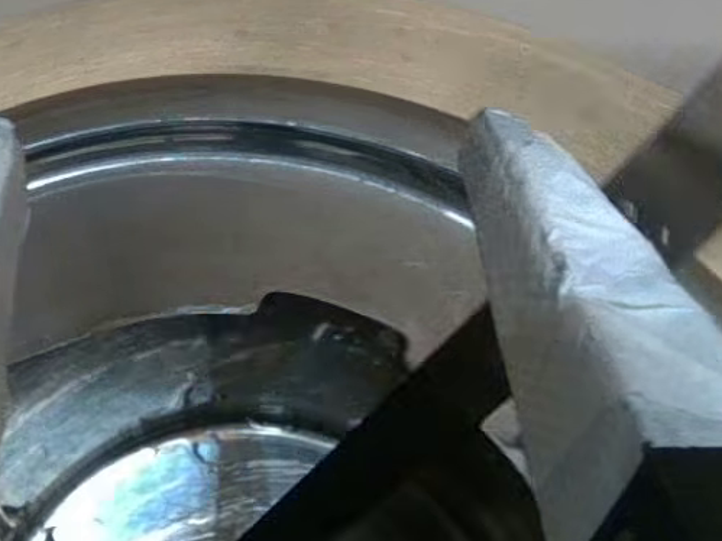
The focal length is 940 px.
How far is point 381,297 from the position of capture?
0.640ft

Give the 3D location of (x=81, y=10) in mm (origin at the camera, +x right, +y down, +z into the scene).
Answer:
(-68, -64, 219)

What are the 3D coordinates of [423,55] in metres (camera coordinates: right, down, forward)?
(0.013, -0.049, 0.218)

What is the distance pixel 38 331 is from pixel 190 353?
3.3cm

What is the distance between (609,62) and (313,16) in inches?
2.62

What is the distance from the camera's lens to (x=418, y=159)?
0.672 ft

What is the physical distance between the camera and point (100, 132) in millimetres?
205

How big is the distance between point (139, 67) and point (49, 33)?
26 millimetres

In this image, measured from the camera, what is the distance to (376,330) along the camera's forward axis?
0.627 feet

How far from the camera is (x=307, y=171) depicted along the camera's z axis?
0.20 meters

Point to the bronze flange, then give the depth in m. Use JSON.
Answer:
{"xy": [248, 29], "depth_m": 0.219}

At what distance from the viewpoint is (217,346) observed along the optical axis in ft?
0.61

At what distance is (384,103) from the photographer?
211 millimetres

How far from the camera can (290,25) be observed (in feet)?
0.72

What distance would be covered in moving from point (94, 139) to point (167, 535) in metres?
0.09
